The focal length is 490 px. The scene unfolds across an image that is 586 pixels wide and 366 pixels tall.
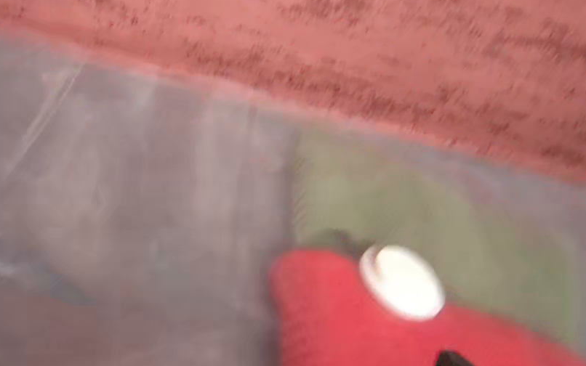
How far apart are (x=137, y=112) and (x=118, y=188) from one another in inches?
3.45

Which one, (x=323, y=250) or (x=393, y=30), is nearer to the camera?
(x=323, y=250)

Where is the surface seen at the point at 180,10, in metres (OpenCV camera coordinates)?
(-0.111, -0.159, 0.455)

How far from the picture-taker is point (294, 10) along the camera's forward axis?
0.465 meters

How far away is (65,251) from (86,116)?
0.130m

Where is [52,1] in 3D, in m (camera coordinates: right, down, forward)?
(-0.240, -0.168, 0.435)

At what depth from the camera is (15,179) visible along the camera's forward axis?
0.334m

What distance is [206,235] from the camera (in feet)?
1.226

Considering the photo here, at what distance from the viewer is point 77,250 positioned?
1.056ft

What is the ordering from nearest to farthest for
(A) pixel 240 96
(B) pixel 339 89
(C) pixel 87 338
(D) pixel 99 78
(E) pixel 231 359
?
(C) pixel 87 338, (E) pixel 231 359, (D) pixel 99 78, (A) pixel 240 96, (B) pixel 339 89

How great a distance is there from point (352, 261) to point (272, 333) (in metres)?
0.073

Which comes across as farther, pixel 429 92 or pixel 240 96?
pixel 429 92

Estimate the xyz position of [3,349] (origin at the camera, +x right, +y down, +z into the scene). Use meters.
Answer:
(-0.165, 0.090, 0.267)

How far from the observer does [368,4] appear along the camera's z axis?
46.7cm

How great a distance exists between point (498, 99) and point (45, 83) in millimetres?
455

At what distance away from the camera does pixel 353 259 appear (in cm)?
39.5

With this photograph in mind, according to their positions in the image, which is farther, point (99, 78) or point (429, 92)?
point (429, 92)

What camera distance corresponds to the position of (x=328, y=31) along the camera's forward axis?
483 mm

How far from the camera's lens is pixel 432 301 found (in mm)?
364

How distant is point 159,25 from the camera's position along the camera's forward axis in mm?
464

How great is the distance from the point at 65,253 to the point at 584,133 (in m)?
0.540

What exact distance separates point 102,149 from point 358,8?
26.8cm

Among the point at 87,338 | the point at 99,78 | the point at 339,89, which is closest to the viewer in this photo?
the point at 87,338
